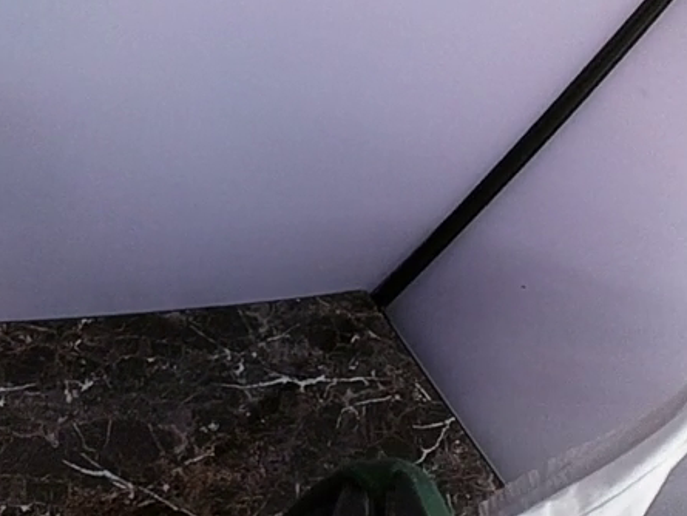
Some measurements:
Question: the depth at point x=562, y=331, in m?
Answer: 0.846

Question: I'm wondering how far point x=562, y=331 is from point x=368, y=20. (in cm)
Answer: 62.4

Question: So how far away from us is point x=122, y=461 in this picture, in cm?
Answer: 50.1

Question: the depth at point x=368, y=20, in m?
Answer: 0.468

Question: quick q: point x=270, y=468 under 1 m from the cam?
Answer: yes

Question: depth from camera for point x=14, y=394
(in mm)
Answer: 466

